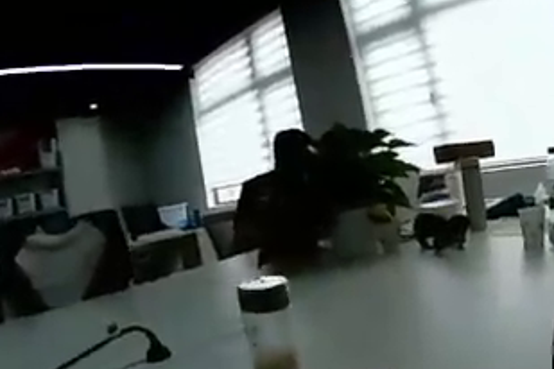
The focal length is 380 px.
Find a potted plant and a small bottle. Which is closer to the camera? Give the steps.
Potted plant: pixel (363, 165), depth ≈ 95.4 cm
Small bottle: pixel (262, 298), depth ≈ 36.0 cm
Comparison: 36.0 < 95.4
Closer: small bottle
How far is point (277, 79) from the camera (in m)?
3.361
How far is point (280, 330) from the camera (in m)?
0.365
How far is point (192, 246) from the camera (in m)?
3.378
